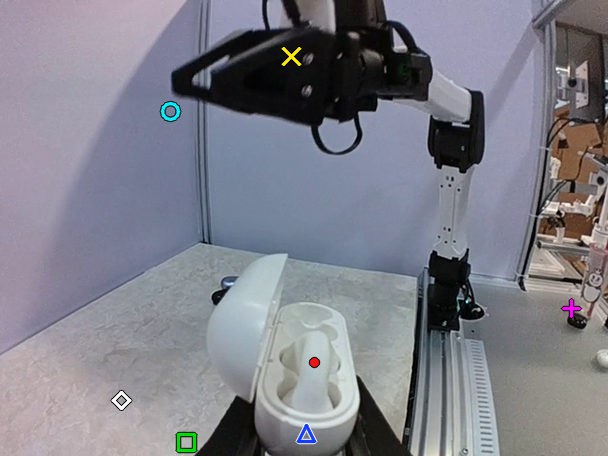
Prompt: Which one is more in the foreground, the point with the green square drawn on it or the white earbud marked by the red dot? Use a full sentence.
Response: Between the point with the green square drawn on it and the white earbud marked by the red dot, the one more in the foreground is the white earbud marked by the red dot.

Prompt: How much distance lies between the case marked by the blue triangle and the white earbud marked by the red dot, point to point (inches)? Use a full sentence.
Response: Measured point to point, the case marked by the blue triangle and the white earbud marked by the red dot are 0.7 inches apart.

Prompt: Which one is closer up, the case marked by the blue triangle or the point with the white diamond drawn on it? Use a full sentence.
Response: Of the case marked by the blue triangle and the point with the white diamond drawn on it, the shallower in depth is the case marked by the blue triangle.

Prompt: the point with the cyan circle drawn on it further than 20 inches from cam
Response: yes

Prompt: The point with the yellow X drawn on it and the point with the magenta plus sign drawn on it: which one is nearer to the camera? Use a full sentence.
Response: Comparing the point with the yellow X drawn on it with the point with the magenta plus sign drawn on it, the nearer to the camera is the point with the yellow X drawn on it.

